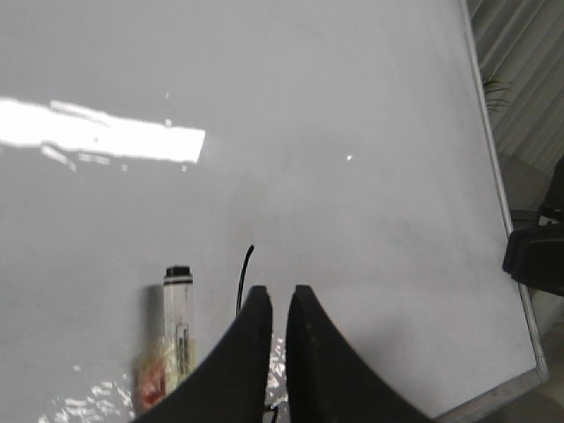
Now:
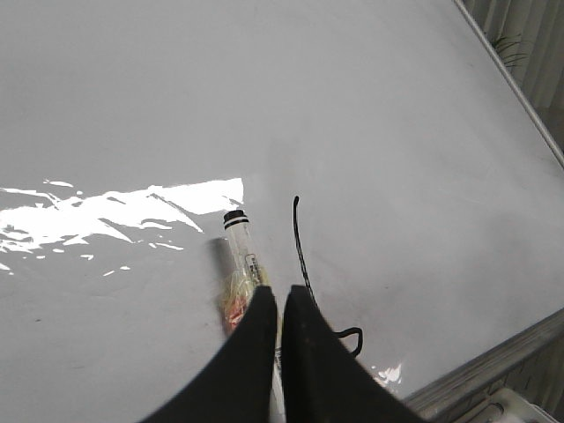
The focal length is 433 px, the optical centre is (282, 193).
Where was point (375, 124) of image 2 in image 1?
[353, 177]
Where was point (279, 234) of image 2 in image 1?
[223, 290]
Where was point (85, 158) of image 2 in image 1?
[24, 167]
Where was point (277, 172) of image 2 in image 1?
[239, 216]
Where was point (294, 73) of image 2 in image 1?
[288, 104]
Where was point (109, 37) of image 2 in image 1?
[93, 19]
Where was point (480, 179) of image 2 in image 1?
[435, 254]
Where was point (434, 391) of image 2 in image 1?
out of view
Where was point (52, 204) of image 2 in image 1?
out of view
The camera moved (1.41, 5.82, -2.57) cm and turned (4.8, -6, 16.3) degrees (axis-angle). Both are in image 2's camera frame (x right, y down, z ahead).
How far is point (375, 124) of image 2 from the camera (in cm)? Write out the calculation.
Match in image 1: (353, 177)
Lens distortion: small
With the camera's turn undone = (353, 177) rotated by (-4.8, 6, -16.3) degrees = (397, 187)
Parallax in y = 187 - 124 = 63 px
Pixels from centre = 187 - 193 = -6 px
Depth = (focal length · move down - pixels from centre · move ahead) / parallax = (433 · 5.82 - (-6) · (-2.57)) / 63 = (2520.06 - 15.42) / 63 = 2504.64 / 63 = 39.8 cm
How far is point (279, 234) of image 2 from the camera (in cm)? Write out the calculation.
Match in image 1: (223, 290)
Lens distortion: small
With the camera's turn undone = (223, 290) rotated by (-4.8, 6, -16.3) degrees = (303, 334)
Parallax in y = 334 - 234 = 100 px
Pixels from centre = 334 - 193 = 141 px
Depth = (focal length · move down - pixels from centre · move ahead) / parallax = (433 · 5.82 - 141 · (-2.57)) / 100 = (2520.06 - (-362.37)) / 100 = 2882.43 / 100 = 28.8 cm
